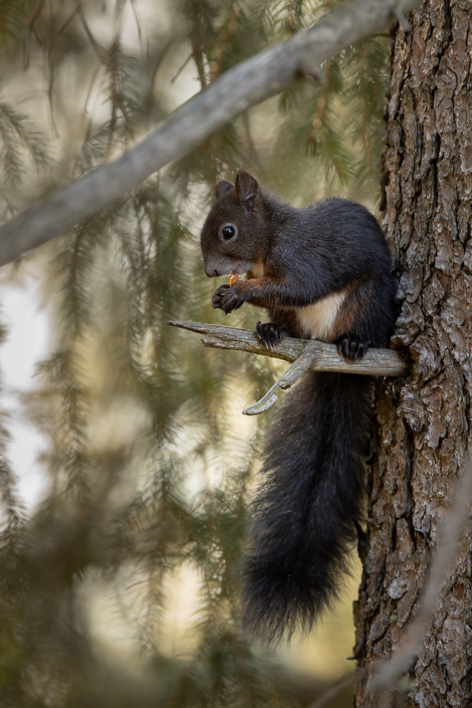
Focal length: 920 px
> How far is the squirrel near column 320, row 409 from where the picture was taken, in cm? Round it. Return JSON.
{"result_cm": 65}
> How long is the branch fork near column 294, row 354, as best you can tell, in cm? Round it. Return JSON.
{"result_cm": 15}
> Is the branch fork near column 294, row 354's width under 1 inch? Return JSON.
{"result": false}
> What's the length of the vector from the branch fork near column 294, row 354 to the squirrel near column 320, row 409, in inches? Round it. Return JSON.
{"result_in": 4}
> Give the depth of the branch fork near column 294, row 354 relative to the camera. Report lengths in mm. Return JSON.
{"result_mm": 567}
